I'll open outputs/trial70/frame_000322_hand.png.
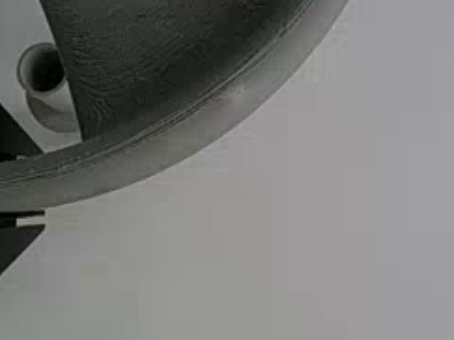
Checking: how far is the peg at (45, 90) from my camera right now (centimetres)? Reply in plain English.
28.9 centimeters, roughly.
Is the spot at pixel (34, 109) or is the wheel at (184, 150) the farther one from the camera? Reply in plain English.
The spot at pixel (34, 109) is further away.
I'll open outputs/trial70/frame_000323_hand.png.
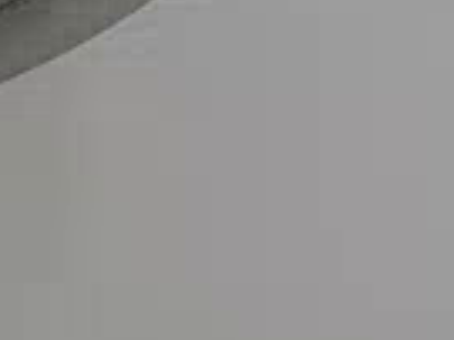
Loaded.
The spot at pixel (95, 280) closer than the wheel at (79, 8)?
no
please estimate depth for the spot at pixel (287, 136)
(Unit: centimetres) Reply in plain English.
The depth is 34.5 centimeters.
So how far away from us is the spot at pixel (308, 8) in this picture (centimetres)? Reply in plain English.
34.0 centimeters.
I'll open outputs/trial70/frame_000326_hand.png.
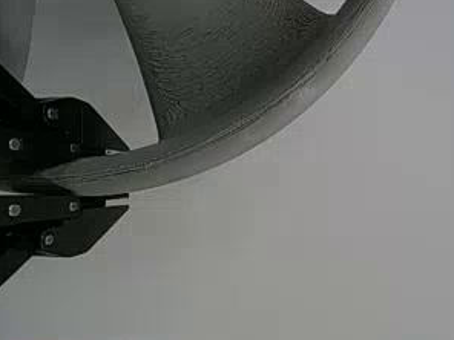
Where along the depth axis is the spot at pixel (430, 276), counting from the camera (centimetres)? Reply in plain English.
22.4 centimeters, roughly.
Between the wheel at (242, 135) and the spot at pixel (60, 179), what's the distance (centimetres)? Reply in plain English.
Close to 6.4 centimeters.
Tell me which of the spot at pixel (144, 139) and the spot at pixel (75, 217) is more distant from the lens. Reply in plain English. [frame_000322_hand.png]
The spot at pixel (75, 217) is further.
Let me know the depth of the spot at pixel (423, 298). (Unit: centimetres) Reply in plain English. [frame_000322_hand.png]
Depth: 35.8 centimeters.
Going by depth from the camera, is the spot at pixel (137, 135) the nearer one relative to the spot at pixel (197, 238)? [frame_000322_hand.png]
yes
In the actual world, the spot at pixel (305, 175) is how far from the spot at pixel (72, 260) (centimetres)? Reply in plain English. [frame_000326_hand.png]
Around 20.0 centimeters.
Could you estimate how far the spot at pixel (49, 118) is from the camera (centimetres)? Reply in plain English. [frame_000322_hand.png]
Roughly 29.5 centimeters.
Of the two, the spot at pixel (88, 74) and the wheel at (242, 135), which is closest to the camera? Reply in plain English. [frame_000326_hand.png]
The wheel at (242, 135) is in front.
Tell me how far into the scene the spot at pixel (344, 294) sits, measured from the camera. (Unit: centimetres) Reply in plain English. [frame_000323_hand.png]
Somewhere near 35.3 centimeters.
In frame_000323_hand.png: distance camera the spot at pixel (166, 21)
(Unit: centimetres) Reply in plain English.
Looks like 33.8 centimeters.
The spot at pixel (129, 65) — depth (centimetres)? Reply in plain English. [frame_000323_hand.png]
Estimated at 33.9 centimeters.
